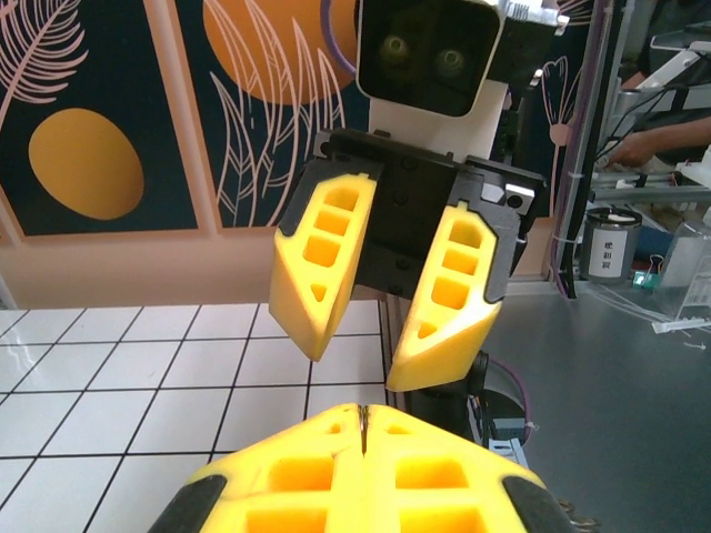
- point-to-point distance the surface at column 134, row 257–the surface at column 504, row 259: 76.6 centimeters
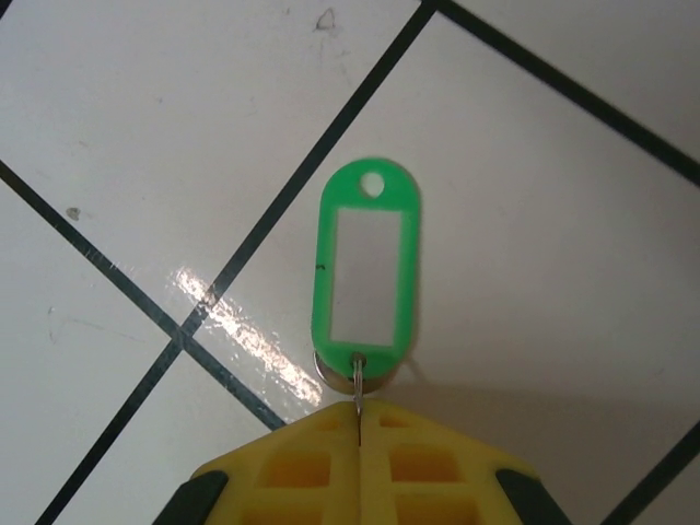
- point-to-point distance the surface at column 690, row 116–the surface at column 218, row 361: 11.6 centimeters
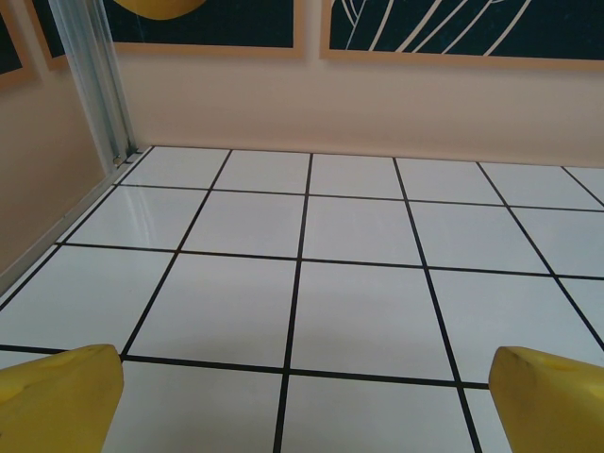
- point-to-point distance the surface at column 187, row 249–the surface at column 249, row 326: 9.8 centimeters
